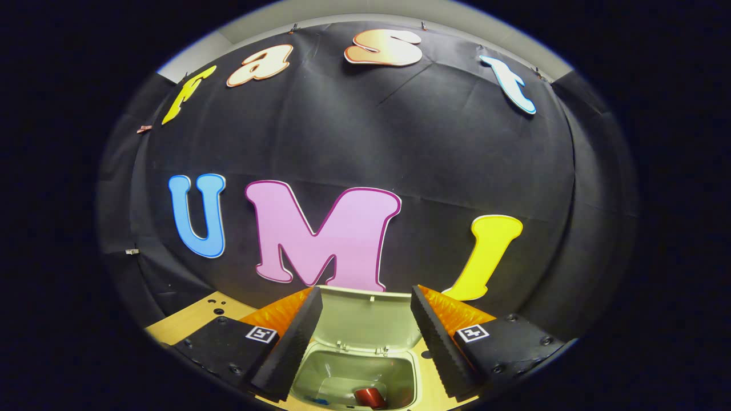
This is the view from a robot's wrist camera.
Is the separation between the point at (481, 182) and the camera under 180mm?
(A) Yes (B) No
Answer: B
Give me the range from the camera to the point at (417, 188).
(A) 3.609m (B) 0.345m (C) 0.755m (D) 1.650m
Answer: B
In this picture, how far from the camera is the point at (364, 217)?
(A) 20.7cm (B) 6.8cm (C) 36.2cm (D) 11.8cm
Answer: C
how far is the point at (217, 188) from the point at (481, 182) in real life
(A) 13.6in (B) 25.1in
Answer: B
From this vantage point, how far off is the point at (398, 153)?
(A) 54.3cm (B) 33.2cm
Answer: B
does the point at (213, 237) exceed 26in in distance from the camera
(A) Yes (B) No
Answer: B
